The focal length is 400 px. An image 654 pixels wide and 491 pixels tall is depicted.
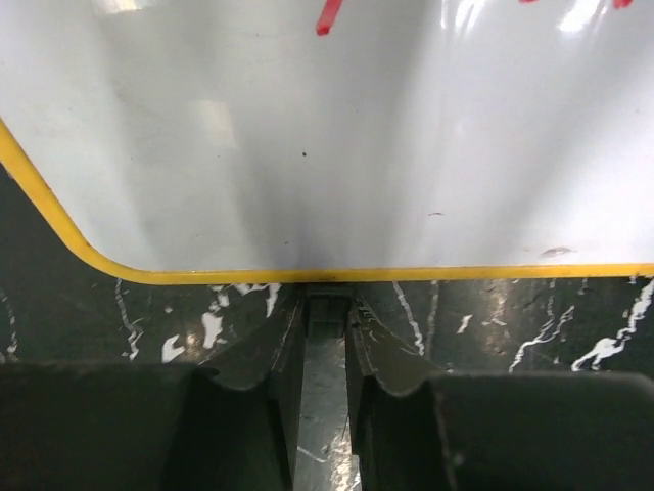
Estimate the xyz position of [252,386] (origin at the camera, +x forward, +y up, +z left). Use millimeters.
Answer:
(66, -23, 12)

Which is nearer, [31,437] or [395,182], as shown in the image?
[31,437]

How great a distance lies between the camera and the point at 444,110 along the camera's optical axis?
10.0cm

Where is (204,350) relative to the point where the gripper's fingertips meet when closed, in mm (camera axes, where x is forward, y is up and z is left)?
(5, -20, 46)

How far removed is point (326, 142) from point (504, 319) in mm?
105

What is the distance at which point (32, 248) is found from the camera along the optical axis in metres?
0.140

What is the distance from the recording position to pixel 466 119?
0.101 metres

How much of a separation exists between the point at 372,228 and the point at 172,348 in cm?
9.1

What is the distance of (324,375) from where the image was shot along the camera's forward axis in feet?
0.524

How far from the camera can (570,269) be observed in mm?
150

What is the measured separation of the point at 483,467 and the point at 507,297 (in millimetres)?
138

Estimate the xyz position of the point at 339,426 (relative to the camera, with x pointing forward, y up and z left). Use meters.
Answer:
(0.166, -0.074, -0.005)

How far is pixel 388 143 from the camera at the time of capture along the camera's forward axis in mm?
105

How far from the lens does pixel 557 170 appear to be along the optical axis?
112mm

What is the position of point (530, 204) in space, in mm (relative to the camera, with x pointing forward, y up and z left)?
(119, 14, -61)

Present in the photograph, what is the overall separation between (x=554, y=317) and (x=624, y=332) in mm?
33

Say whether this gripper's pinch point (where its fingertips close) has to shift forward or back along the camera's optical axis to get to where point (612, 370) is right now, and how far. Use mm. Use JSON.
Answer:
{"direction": "forward", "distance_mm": 19}

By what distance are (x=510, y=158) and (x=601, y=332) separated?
10.3cm

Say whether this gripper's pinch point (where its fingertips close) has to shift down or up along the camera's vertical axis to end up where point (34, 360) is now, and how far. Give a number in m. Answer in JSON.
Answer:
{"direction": "down", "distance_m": 0.023}

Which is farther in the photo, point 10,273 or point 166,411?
point 10,273

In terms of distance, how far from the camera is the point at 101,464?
0.029 meters

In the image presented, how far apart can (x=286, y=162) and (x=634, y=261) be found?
137 mm

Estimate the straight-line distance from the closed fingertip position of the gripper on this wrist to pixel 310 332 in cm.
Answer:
1.5

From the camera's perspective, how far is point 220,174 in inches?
4.31

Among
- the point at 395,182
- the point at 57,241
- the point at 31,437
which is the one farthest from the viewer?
the point at 57,241

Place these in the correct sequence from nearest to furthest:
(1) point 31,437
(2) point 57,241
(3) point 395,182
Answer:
(1) point 31,437
(3) point 395,182
(2) point 57,241

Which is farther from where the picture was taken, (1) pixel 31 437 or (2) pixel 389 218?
(2) pixel 389 218
